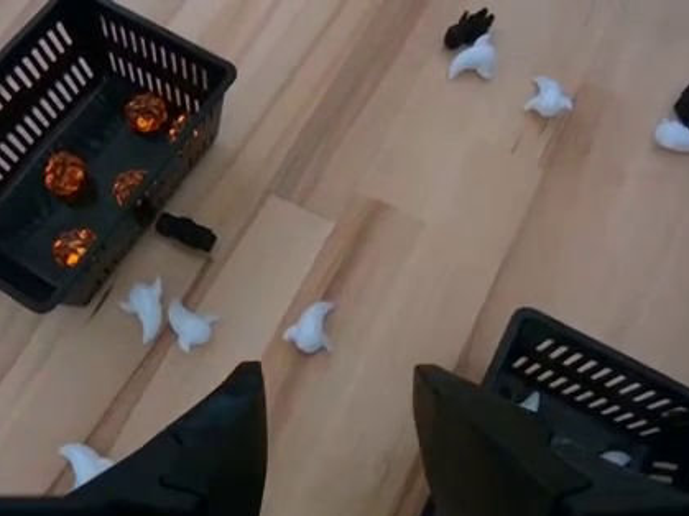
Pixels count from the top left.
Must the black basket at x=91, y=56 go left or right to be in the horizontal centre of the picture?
right
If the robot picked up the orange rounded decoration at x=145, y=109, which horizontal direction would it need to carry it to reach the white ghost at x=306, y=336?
right
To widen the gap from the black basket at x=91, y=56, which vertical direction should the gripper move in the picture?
down
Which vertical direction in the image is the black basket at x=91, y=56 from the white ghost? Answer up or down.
up
